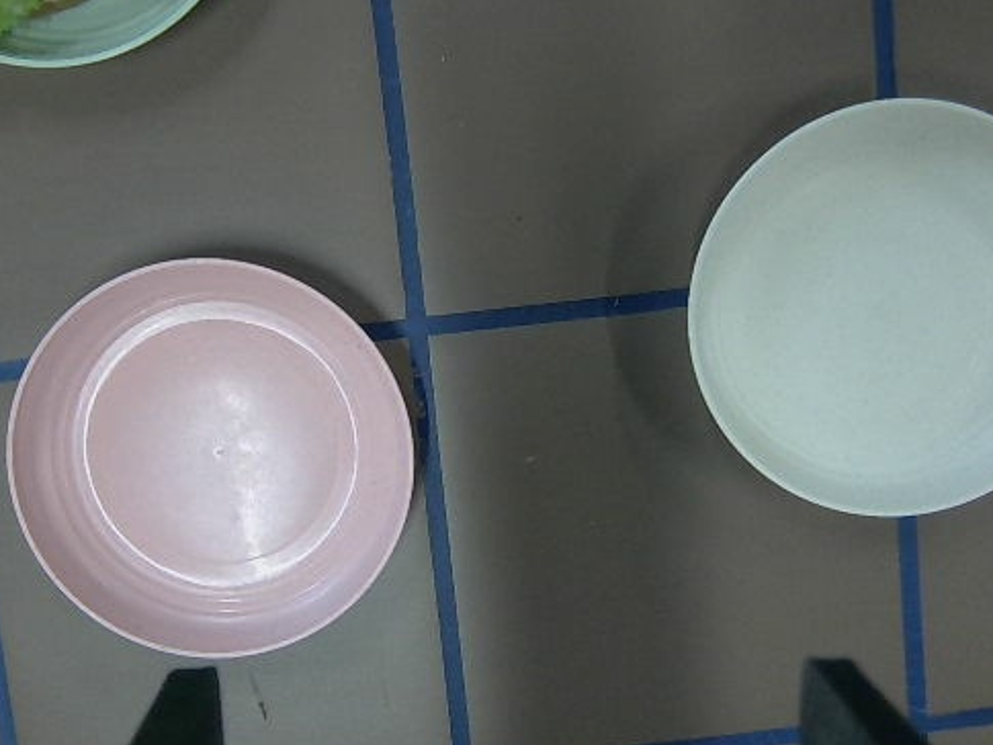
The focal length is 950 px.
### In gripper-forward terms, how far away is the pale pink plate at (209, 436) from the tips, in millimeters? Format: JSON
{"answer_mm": 328}

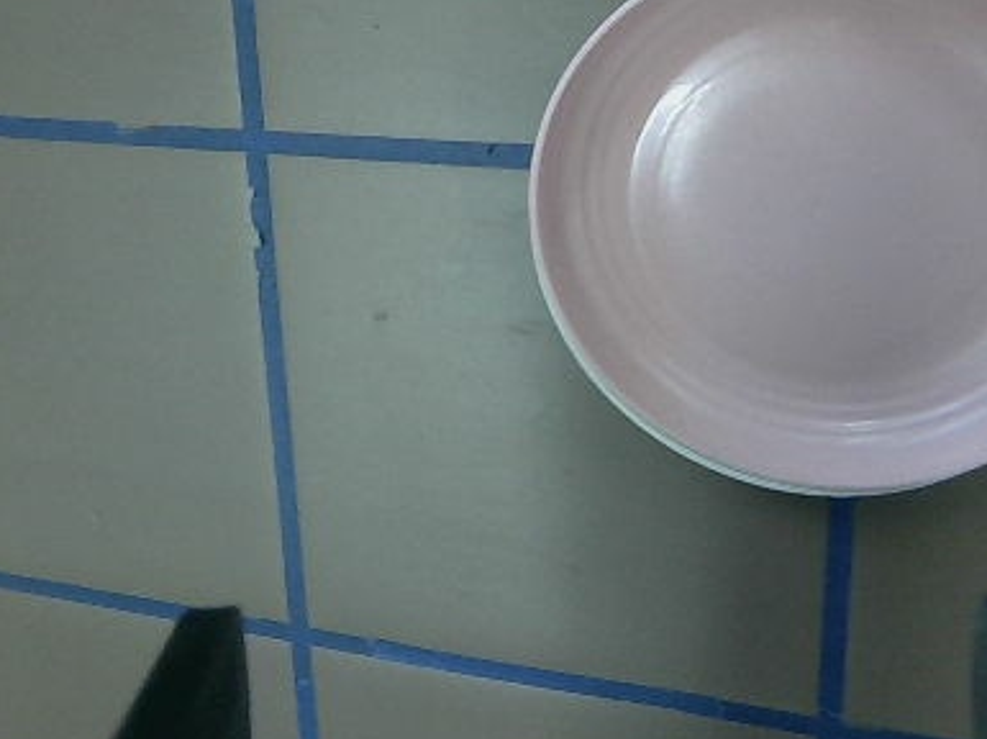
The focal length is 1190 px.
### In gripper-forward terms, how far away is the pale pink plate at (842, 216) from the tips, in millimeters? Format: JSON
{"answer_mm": 268}

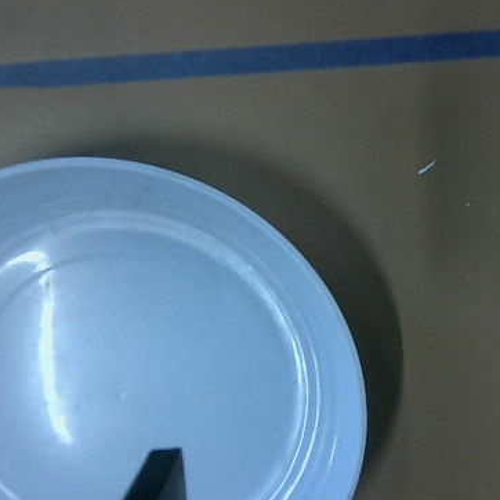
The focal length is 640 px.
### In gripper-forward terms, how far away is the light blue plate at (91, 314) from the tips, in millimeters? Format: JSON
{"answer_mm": 100}

